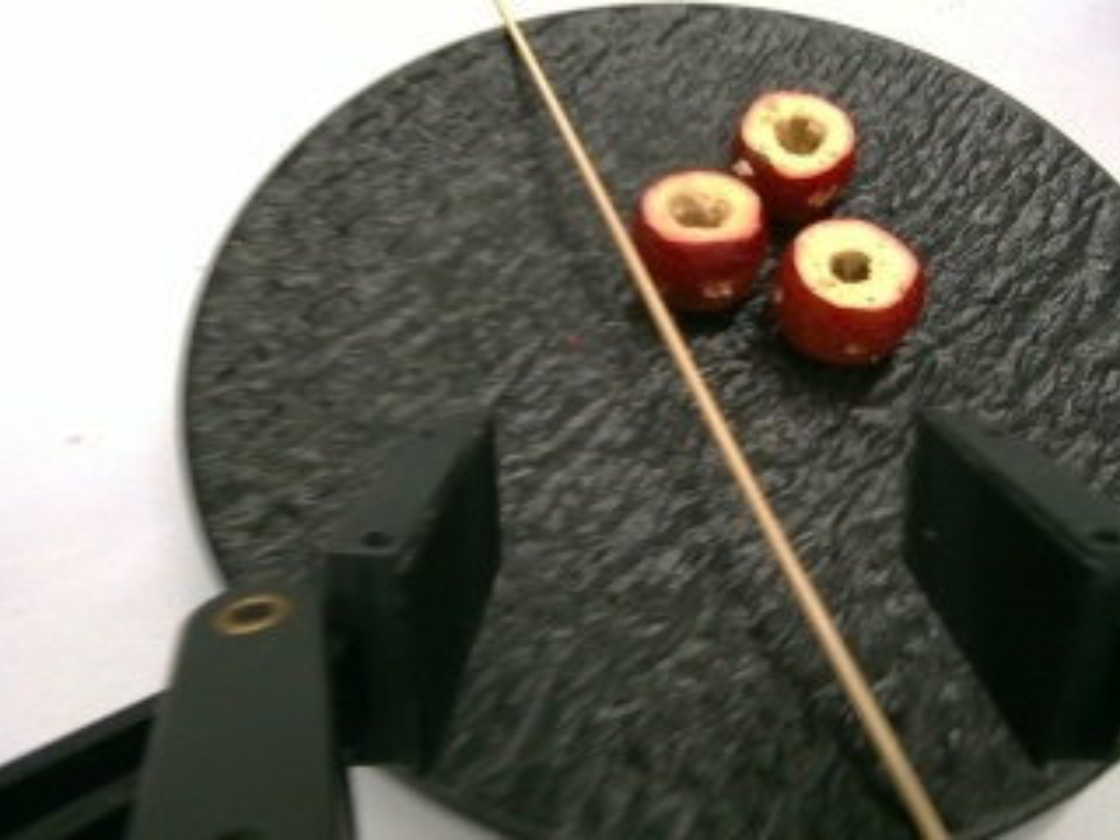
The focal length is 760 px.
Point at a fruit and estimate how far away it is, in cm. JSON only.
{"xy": [852, 274], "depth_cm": 15.9}
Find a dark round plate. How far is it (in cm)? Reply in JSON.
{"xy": [418, 295], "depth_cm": 16.4}
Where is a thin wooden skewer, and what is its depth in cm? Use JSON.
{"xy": [855, 687], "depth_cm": 12.0}
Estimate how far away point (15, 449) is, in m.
0.158
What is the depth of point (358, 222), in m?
0.170
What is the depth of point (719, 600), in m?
0.134
